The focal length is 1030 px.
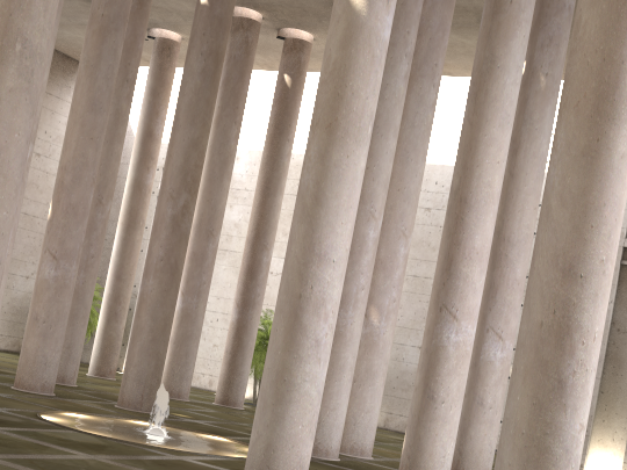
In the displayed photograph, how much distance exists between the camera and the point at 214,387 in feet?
111

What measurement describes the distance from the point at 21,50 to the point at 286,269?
4126 mm

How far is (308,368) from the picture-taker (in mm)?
12650

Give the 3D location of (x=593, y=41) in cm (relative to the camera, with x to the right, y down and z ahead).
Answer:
(272, -187, 1014)

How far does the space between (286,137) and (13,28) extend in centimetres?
1631

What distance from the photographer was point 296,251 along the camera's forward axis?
12.9 metres

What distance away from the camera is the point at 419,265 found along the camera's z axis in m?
31.3

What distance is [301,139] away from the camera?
3417 cm

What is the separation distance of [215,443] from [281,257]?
16679mm

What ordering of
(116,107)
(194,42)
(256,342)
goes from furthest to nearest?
(256,342) → (116,107) → (194,42)

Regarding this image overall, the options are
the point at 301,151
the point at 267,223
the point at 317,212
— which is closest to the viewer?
the point at 317,212

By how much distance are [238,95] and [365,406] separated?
1092cm

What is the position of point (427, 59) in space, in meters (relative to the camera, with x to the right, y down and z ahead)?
(2.26, -3.44, 20.61)

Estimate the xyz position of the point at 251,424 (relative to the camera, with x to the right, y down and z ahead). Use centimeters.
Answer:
(-141, 429, 2311)

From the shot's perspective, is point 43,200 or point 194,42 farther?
point 43,200

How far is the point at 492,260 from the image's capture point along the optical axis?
63.8 feet

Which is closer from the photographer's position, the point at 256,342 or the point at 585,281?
the point at 585,281

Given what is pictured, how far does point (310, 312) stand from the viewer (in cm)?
1270

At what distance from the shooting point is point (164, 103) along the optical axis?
31097mm

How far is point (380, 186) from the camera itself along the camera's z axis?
1875cm

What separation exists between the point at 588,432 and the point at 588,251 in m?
19.5

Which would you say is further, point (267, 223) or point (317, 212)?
point (267, 223)

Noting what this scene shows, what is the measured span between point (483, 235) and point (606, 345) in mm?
13707
